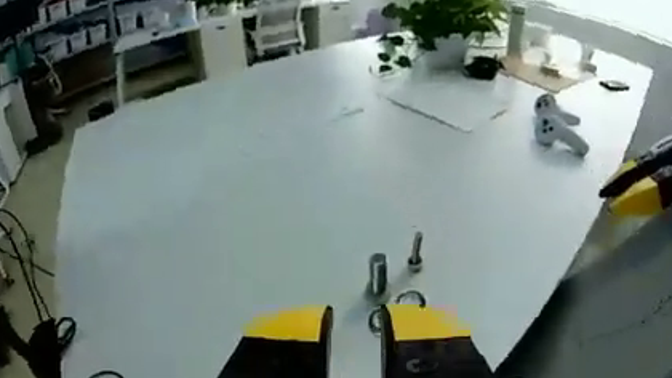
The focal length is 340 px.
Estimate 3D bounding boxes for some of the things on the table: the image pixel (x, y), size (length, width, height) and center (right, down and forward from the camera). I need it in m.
metal cylinder: [376, 285]; [0.027, 0.014, 0.067]; [0.044, 0.100, 0.372] m

